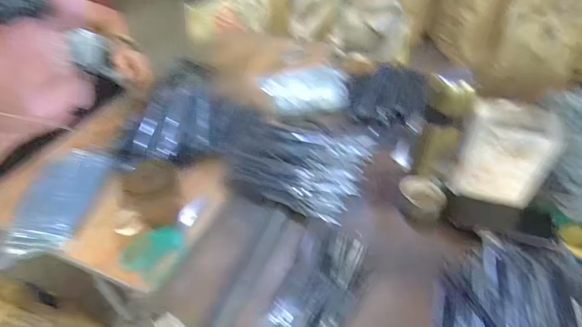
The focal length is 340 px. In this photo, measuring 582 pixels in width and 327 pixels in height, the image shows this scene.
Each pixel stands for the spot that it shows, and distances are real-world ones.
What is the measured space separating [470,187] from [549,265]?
0.536 feet

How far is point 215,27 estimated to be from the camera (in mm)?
1513

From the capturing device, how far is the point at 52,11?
877 millimetres

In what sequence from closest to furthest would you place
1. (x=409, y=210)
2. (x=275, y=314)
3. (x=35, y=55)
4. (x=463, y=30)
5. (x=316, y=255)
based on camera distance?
(x=275, y=314) → (x=316, y=255) → (x=409, y=210) → (x=35, y=55) → (x=463, y=30)

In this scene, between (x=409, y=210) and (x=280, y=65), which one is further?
(x=280, y=65)

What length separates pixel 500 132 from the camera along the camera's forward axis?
1.660 ft

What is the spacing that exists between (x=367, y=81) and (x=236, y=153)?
0.41 meters

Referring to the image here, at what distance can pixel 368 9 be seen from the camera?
1369 millimetres

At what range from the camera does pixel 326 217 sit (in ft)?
1.88

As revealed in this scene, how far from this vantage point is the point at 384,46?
132.7 centimetres

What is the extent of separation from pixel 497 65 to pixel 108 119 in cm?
214.2

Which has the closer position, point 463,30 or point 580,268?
point 580,268

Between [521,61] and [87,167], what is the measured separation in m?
2.14

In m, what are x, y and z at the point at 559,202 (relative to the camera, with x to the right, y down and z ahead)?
(0.461, 0.067, 0.576)

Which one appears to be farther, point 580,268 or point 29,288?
point 29,288

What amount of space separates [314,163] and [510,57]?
186.7cm

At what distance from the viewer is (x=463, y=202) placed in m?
0.61

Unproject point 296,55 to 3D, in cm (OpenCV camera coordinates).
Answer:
(1.6, -33.1, 102.9)

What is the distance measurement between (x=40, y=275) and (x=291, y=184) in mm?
644

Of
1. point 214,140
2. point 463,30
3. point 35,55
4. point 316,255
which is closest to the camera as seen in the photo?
point 316,255

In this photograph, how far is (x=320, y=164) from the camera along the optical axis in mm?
645

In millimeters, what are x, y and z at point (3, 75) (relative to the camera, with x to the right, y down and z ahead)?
(-713, -218, 831)

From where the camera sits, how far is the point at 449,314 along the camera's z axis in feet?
1.46
